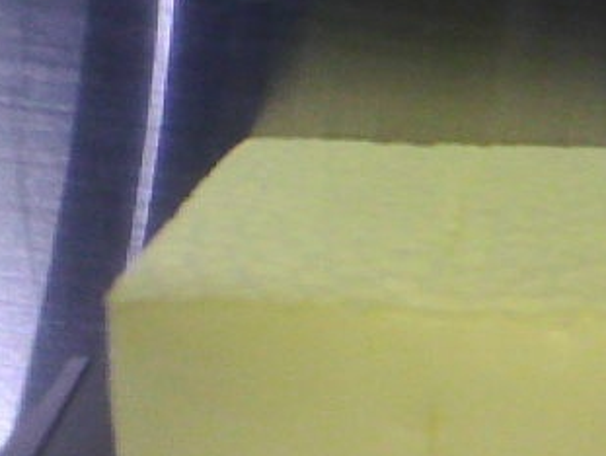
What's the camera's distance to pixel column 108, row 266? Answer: Looks like 6in.
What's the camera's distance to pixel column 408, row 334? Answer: Looks like 3in.
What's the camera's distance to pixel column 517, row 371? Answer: Looks like 3in.
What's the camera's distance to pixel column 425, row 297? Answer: Looks like 3in.
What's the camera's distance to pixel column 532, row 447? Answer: Looks like 3in.
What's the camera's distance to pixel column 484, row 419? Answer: Looks like 3in.
